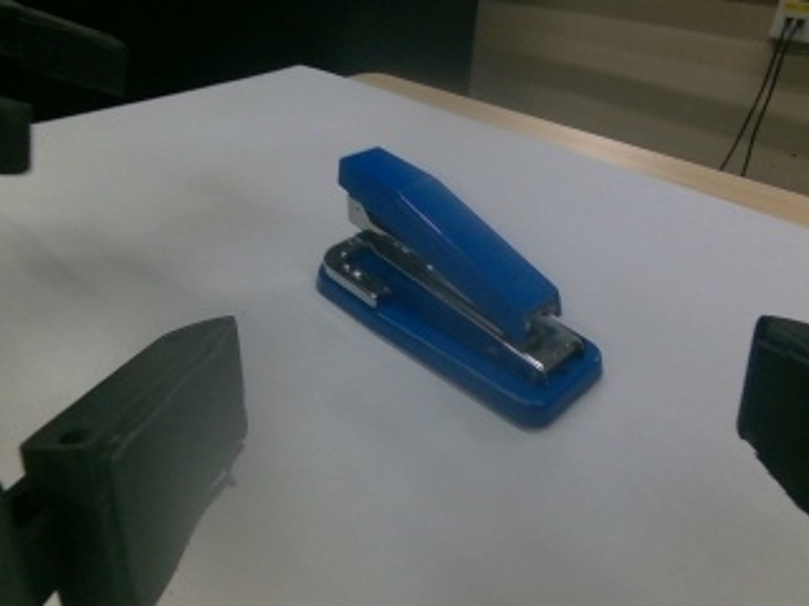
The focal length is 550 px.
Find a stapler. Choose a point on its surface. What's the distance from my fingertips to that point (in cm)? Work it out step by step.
Where the fingertips would meet: at (485, 334), depth: about 11.2 cm
Stapler: at (425, 276), depth: about 23.0 cm
Ahead = object depth - fingertip depth = 23.0 - 11.2 = 11.8 cm
Right of the fingertips: about -1.5 cm
Down from the fingertips: about -1.7 cm
Total distance = sqrt(ahead^2 + right^2 + down^2) = sqrt(11.8^2 + (-1.5)^2 + (-1.7)^2) = 12.0 cm
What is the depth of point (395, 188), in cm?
22.5
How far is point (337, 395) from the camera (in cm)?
20.8
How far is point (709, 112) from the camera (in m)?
1.297
